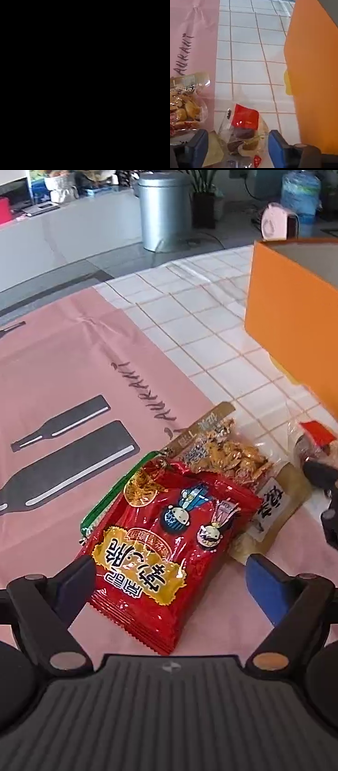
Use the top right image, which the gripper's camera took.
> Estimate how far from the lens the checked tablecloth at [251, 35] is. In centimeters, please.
Close to 37.7 centimeters.
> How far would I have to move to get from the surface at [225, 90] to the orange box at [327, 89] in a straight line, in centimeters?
Around 13.0 centimeters, point to point.
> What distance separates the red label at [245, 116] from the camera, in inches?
Close to 7.4 inches.
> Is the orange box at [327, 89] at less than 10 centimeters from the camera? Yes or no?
no
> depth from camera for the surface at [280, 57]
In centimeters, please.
34.5 centimeters.
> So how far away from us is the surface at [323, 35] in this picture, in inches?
Maybe 7.9 inches.
